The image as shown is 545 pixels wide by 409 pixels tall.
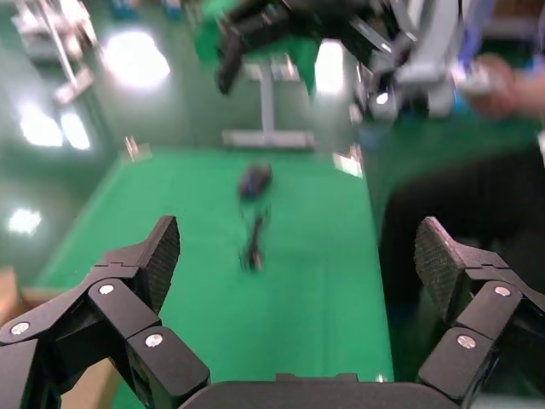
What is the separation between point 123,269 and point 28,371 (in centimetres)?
4.2

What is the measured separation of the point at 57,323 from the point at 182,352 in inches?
1.44

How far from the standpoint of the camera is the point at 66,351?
0.095 meters

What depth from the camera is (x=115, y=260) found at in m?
0.122

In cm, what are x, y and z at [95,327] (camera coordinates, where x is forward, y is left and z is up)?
(9.9, 4.7, -3.3)

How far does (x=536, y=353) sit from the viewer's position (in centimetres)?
9.6

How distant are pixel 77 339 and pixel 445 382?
0.292 ft

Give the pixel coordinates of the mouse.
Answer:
(255, 181)

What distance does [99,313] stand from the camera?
100 millimetres

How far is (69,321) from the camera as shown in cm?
9.8

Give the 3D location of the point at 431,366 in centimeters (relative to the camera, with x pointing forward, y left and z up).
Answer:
(7.7, -3.3, -3.4)

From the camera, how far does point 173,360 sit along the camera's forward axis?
80 mm

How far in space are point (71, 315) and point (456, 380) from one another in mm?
95

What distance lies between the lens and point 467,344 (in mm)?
83

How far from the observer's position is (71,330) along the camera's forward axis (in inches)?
3.77
